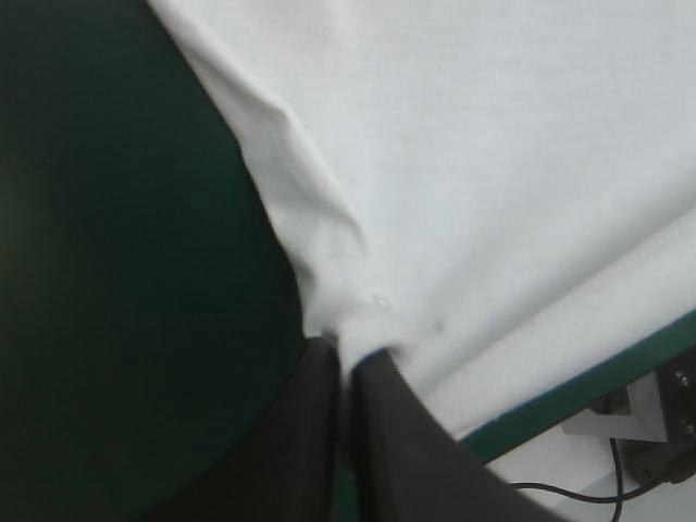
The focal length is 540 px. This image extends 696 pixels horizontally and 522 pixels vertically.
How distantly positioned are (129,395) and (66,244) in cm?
5.0

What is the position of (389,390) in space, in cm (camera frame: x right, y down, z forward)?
(0.8, 2.7, 9.1)

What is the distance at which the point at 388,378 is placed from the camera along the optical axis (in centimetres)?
9.6

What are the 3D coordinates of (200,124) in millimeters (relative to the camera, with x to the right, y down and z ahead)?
(-37, -29, 141)

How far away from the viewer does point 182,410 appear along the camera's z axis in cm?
16.8

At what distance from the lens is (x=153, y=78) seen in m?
0.13

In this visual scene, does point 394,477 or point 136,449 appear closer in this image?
point 394,477

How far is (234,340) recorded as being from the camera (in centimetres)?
16.4

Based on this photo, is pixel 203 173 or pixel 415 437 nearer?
pixel 415 437

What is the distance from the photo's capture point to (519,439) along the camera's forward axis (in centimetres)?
21.1

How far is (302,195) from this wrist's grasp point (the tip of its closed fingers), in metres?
0.06

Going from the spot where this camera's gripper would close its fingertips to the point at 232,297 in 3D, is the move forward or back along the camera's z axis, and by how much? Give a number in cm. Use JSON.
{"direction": "forward", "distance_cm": 3.9}

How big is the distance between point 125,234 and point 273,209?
40mm

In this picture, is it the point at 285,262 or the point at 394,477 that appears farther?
the point at 285,262

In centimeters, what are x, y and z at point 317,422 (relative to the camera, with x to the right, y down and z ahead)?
(-0.4, 2.9, 8.2)

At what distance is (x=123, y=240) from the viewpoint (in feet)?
0.48

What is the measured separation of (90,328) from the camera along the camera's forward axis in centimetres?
15.1

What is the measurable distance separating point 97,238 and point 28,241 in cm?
1.6

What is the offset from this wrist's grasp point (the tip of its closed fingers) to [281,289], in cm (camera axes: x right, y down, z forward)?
(-2.0, -1.5, 4.2)

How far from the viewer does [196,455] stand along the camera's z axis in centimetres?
17.5

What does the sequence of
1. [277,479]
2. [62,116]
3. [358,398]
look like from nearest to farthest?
[277,479], [358,398], [62,116]

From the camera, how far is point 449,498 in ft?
0.20

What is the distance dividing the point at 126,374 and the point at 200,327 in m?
0.03

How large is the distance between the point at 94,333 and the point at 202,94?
73 mm

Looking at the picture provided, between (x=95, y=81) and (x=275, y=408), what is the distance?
9.2cm

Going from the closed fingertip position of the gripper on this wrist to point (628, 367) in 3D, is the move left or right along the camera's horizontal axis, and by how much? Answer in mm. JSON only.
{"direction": "right", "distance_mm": 110}

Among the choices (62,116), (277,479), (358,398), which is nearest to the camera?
(277,479)
